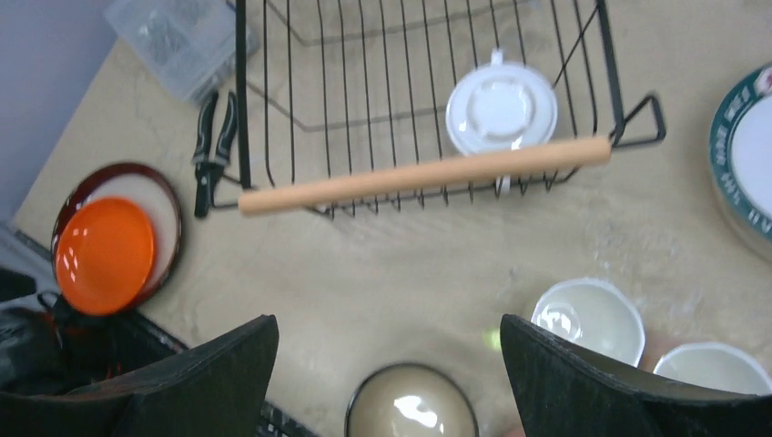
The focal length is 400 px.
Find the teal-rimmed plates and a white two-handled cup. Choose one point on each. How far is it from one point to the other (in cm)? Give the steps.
Teal-rimmed plates: at (741, 164), depth ≈ 36.7 cm
White two-handled cup: at (502, 108), depth ≈ 37.9 cm
Offset in the image plane ≈ 23.0 cm
Depth offset = 37.9 - 36.7 = 1.2 cm
Straight-line distance = sqrt(offset in the image plane^2 + depth offset^2) = sqrt(23.0^2 + 1.2^2) = 23.0 cm
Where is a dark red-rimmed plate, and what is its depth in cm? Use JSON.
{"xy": [156, 187], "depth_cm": 52.6}
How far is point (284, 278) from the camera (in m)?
0.478
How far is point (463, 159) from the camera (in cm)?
25.4
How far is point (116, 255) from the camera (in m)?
0.514
